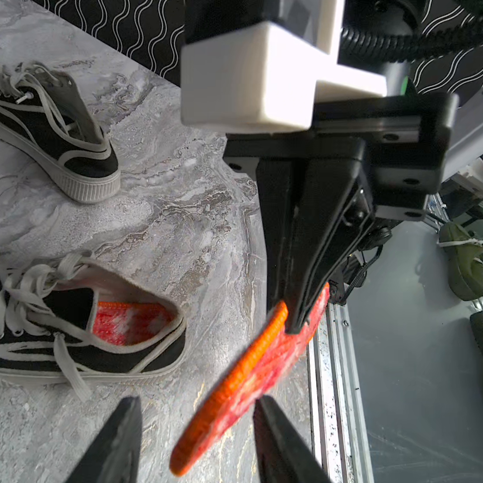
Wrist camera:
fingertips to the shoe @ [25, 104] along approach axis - 31 cm
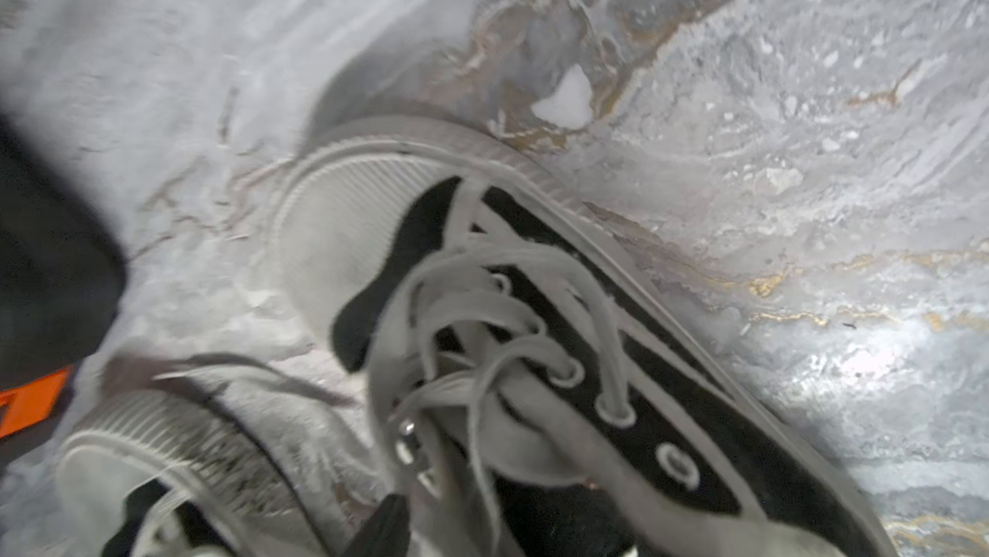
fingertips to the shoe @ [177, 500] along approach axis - 6 cm
